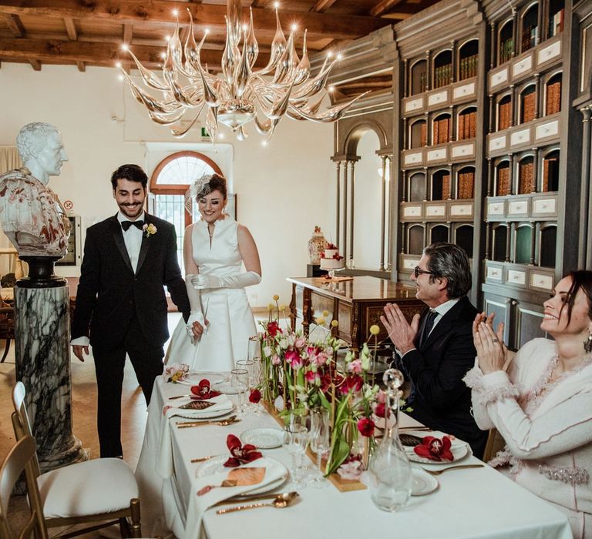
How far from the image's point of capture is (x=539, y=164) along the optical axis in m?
4.73

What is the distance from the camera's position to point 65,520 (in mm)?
1934

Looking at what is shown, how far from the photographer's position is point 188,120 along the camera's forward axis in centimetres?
996

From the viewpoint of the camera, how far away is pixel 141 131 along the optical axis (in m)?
9.77

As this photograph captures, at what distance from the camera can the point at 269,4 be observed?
7441 mm

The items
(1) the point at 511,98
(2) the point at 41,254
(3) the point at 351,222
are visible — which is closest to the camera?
(2) the point at 41,254

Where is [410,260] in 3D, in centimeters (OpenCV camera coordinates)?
(136, -11, 677)

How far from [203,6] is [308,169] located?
3.95 metres

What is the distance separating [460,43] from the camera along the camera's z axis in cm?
587

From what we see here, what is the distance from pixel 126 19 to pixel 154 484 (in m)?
6.26

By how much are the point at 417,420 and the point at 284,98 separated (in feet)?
8.00

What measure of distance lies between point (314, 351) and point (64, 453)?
2108 millimetres

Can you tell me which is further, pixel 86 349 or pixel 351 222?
pixel 351 222

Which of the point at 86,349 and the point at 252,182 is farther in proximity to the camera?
the point at 252,182

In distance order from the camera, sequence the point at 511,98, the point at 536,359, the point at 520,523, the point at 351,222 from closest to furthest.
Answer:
1. the point at 520,523
2. the point at 536,359
3. the point at 511,98
4. the point at 351,222

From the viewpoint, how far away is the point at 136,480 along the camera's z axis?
233cm

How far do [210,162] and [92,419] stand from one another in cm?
674

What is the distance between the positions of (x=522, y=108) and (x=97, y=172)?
706 centimetres

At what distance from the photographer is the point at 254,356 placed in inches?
83.3

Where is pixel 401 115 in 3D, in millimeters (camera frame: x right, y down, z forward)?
(1231, -1808, 6664)

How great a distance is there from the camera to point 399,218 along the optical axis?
686cm

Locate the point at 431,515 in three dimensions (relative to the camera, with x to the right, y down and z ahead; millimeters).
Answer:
(324, 591, 1366)
